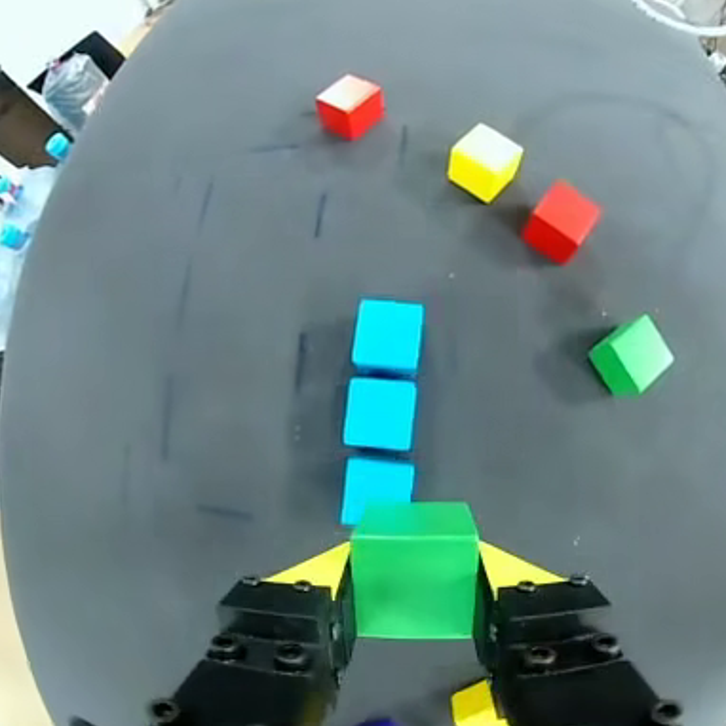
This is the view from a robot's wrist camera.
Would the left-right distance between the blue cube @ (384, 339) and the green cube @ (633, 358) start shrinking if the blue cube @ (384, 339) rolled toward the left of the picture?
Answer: No.
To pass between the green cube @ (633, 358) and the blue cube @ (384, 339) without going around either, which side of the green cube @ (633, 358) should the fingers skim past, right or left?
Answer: Left.
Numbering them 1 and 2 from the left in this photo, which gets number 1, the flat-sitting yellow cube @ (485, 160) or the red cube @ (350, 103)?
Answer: The red cube.
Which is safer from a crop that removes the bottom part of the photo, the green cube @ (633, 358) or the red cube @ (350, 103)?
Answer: The red cube.
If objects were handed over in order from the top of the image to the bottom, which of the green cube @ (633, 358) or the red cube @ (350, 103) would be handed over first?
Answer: The red cube.
